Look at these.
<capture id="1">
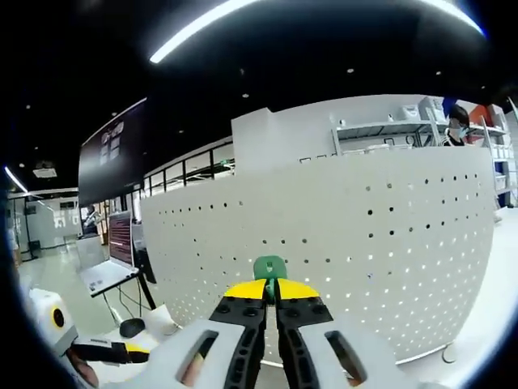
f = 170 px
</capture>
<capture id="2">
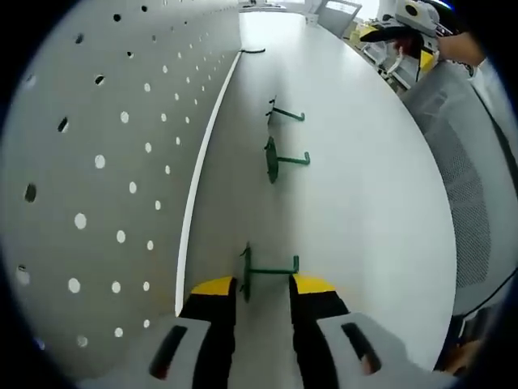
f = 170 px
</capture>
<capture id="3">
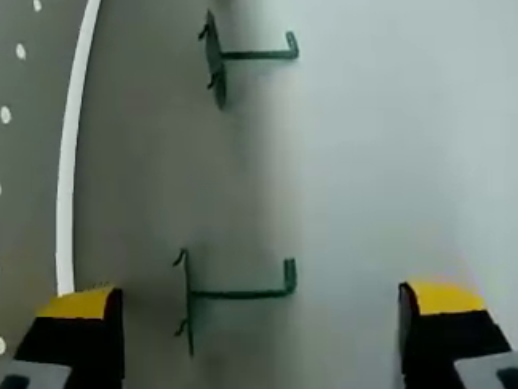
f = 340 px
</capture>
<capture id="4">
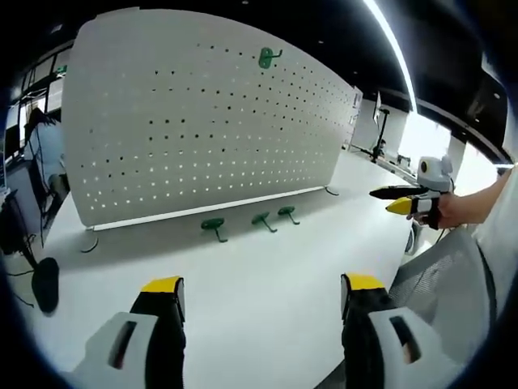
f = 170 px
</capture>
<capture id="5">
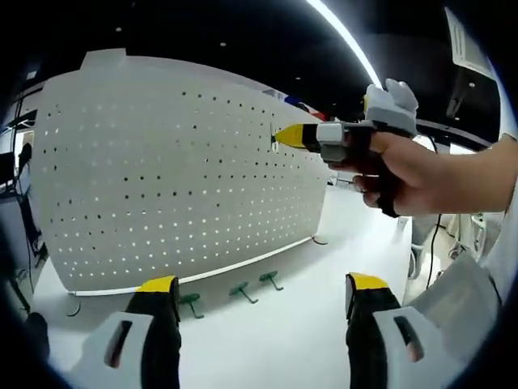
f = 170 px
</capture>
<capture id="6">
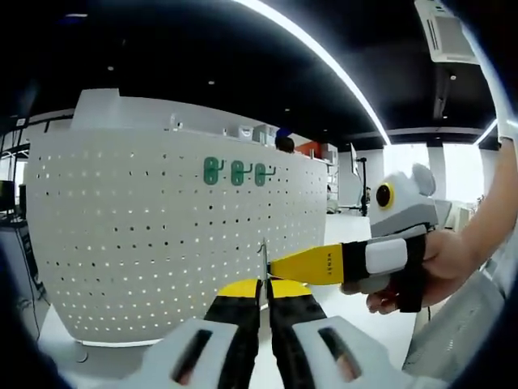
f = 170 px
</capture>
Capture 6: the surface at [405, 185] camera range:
12 cm
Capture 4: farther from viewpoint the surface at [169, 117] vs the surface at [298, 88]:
the surface at [298, 88]
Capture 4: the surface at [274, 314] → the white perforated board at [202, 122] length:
30 cm
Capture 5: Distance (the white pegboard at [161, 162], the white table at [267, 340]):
30 cm
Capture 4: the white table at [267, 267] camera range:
25 cm
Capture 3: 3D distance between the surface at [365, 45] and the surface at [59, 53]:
15 cm
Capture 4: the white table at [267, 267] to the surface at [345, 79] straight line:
505 cm
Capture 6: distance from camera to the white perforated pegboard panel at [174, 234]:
23 cm
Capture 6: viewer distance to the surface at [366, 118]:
330 cm
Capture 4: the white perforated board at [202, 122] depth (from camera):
25 cm
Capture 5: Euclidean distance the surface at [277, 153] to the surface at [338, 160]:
19 cm
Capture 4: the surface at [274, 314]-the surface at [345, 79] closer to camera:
the surface at [274, 314]
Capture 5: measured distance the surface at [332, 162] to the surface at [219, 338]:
30 cm
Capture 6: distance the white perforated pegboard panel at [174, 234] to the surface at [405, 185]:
30 cm
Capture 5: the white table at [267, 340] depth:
19 cm
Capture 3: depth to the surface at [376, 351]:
12 cm
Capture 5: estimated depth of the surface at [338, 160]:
18 cm
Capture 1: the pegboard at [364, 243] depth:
16 cm
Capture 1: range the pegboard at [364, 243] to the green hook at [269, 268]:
11 cm
